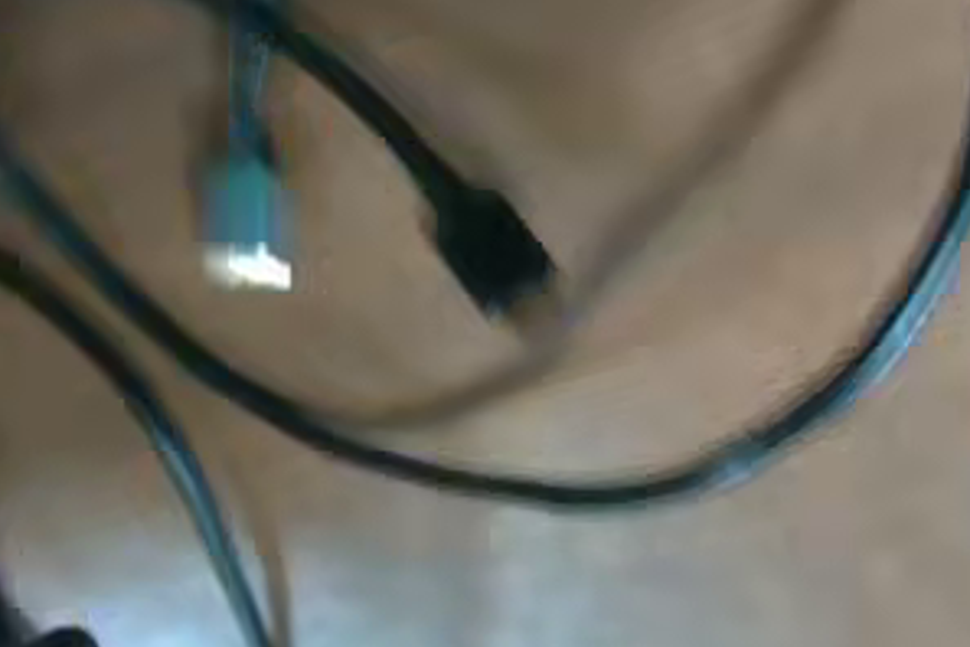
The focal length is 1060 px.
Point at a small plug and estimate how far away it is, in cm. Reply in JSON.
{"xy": [243, 181], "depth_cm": 23.7}
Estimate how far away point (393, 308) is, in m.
0.239
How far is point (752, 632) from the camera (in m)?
0.246
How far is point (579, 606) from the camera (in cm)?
25.8
